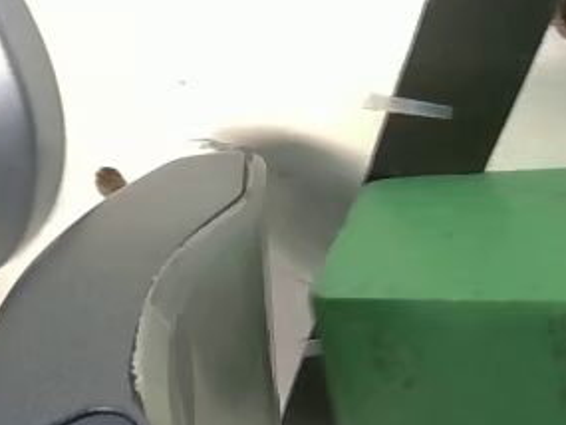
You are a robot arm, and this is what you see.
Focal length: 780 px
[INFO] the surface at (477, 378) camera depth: 116 mm.
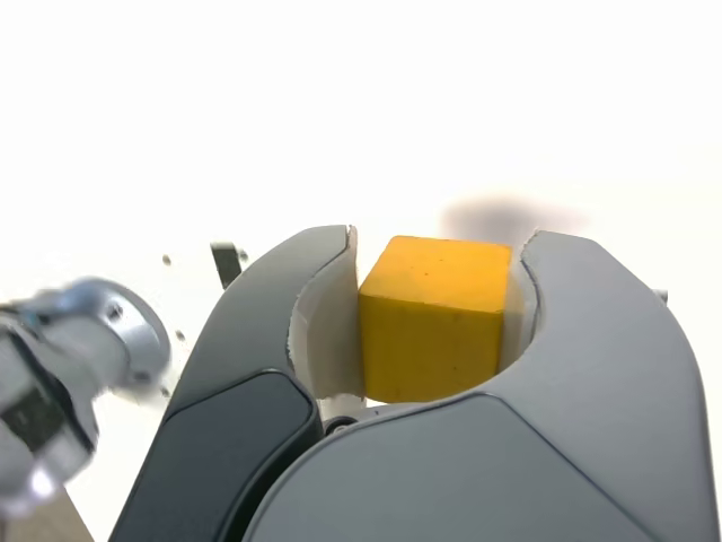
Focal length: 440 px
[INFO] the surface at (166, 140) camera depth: 286 mm.
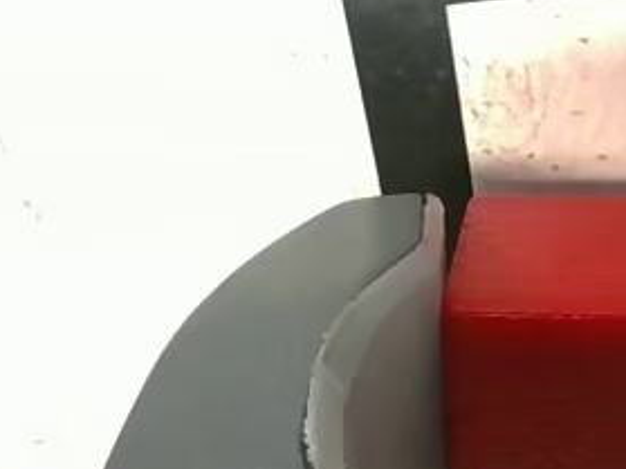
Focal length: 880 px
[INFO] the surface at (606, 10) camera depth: 145 mm.
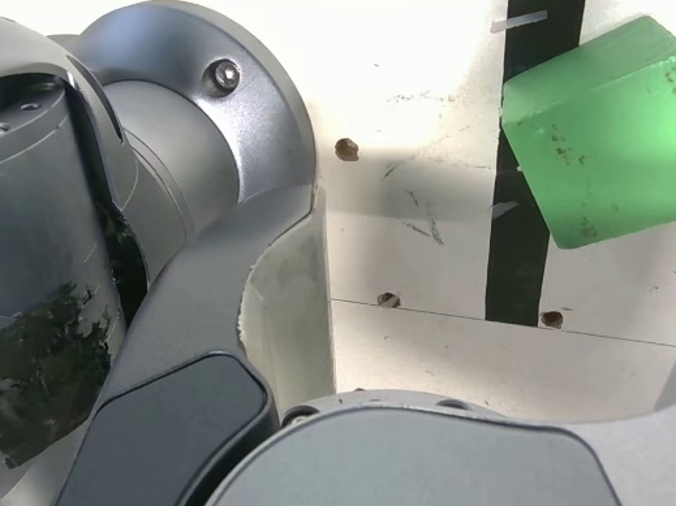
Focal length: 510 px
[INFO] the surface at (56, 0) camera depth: 187 mm.
